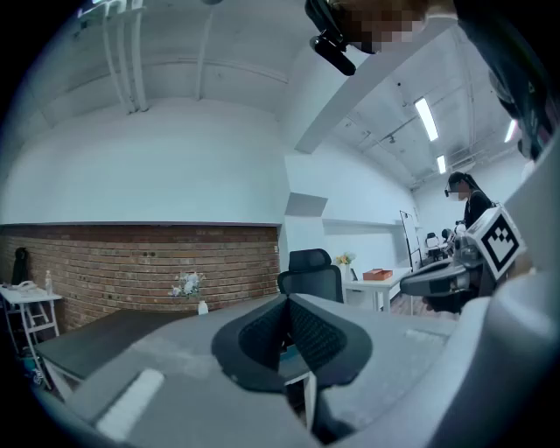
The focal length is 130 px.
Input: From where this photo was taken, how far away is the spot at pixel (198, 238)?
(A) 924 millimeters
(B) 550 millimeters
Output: A
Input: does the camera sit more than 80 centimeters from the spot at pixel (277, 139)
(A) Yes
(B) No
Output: A
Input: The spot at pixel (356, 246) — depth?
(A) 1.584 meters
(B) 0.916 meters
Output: A
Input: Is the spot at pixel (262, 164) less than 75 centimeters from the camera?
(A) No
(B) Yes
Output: A
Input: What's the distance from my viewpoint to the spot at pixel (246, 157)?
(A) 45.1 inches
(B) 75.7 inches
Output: A
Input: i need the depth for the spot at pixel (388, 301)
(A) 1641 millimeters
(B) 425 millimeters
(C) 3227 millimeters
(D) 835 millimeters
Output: D
